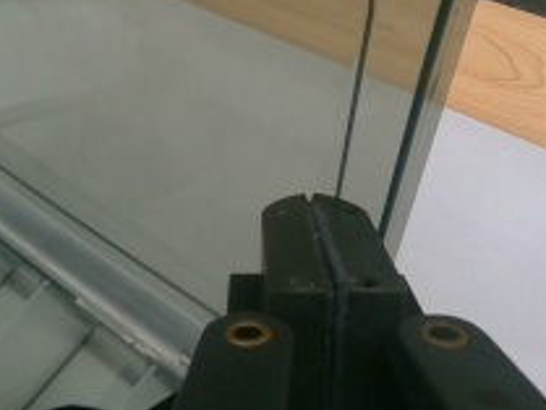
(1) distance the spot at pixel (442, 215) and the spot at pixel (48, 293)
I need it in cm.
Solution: approximately 14.8 cm
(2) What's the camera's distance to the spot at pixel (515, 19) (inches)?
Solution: approximately 12.2 in
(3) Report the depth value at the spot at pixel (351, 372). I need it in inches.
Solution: approximately 3.1 in
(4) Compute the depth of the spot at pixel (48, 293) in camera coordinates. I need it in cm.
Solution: approximately 18.1 cm
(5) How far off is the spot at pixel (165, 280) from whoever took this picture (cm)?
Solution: approximately 22.8 cm
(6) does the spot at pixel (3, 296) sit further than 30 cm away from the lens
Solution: no
